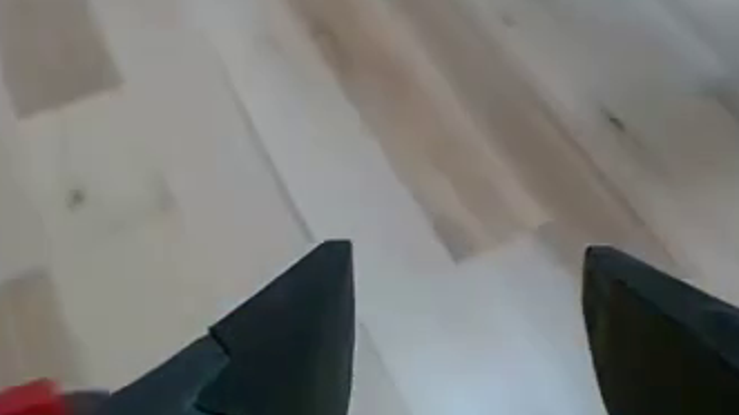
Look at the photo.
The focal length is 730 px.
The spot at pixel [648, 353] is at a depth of 8.2 cm.
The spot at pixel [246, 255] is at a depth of 28.5 cm.
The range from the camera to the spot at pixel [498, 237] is 29.0 cm.
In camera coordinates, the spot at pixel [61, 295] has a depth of 27.6 cm.
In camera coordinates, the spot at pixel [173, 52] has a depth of 33.9 cm.
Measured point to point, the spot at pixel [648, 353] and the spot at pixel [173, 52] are 29.8 cm apart.
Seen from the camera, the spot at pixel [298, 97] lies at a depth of 32.7 cm.
